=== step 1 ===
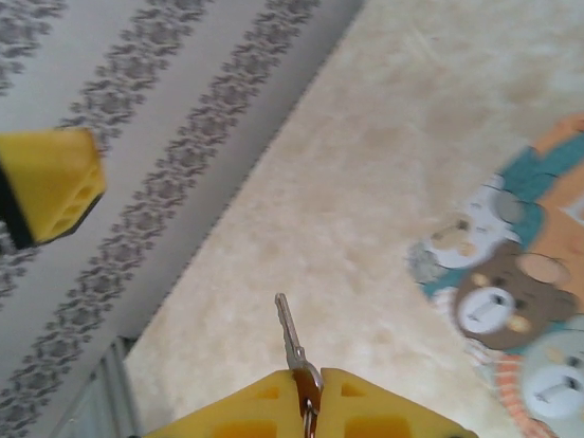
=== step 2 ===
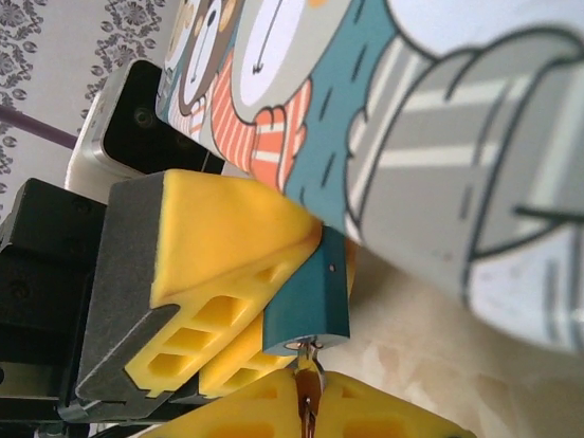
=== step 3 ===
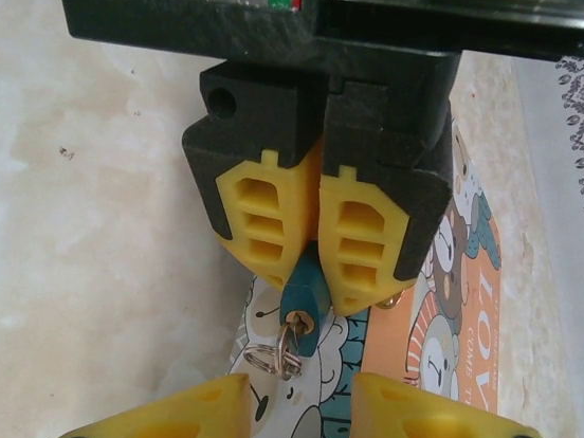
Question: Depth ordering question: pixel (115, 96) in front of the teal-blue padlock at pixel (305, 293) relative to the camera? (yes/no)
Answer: no

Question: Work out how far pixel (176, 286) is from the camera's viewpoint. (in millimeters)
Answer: 188

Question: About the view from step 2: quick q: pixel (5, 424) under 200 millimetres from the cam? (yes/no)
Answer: yes

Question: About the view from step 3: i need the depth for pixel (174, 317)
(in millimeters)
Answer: 184

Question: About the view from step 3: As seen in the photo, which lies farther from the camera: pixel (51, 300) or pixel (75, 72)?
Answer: pixel (75, 72)

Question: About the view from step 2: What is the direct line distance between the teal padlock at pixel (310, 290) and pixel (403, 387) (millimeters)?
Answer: 56

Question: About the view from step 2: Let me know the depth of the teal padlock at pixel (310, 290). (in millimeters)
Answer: 87

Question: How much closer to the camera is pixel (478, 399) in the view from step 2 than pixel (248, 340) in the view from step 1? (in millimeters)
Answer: 339

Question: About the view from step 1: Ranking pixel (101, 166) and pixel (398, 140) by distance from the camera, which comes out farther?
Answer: pixel (398, 140)

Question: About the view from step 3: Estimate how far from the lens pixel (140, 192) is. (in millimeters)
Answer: 189

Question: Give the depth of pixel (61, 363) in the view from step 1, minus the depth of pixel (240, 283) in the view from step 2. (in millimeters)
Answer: 558

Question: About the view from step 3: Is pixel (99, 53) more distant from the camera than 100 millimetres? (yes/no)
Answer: yes

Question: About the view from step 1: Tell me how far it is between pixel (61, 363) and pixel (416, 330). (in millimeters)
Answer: 586

